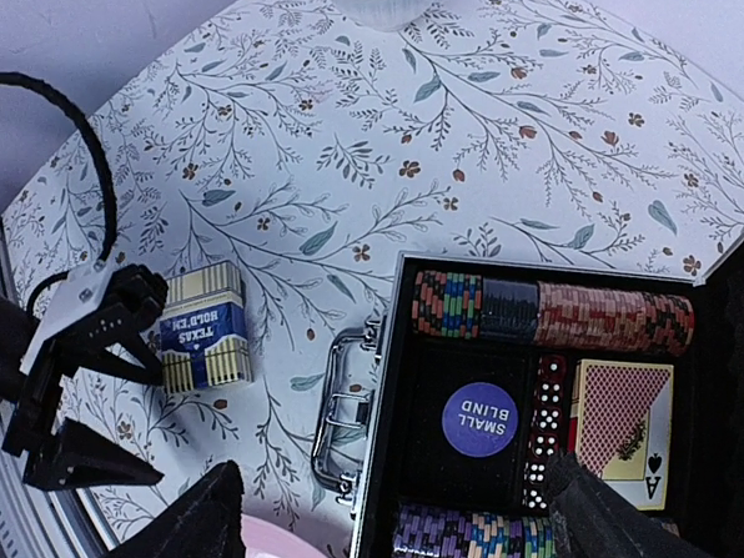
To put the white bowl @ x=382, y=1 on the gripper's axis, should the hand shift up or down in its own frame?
up

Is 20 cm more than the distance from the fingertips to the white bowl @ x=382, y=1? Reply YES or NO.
NO

